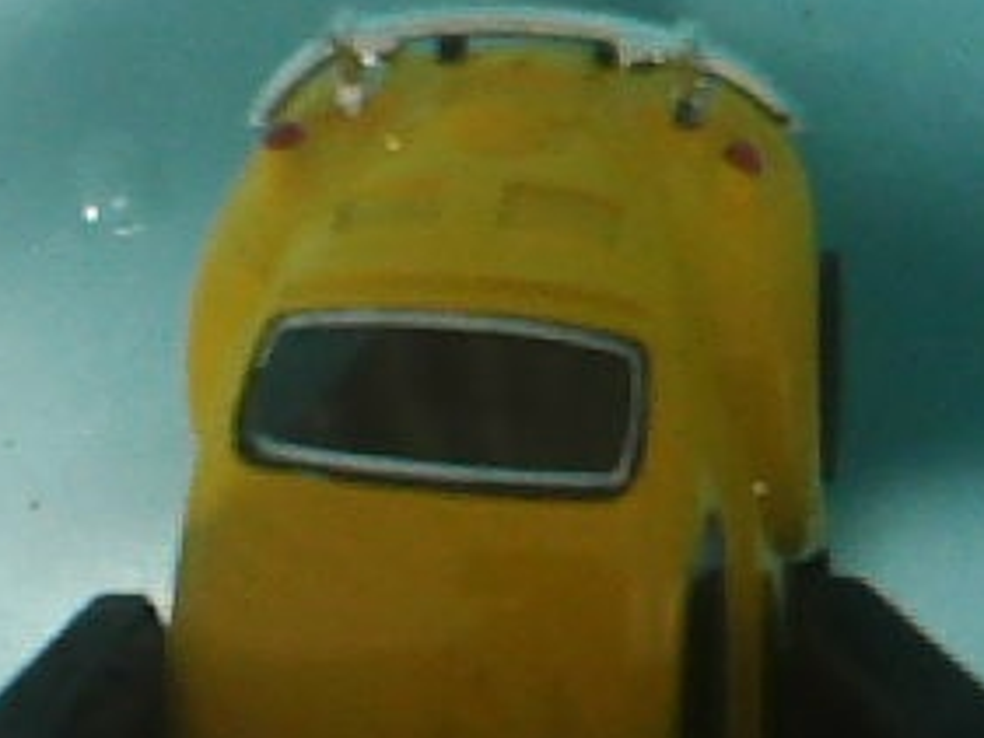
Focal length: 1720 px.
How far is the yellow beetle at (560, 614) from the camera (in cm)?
11.7
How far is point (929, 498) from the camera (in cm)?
16.2
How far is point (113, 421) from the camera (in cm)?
16.6
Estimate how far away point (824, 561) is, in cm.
14.8
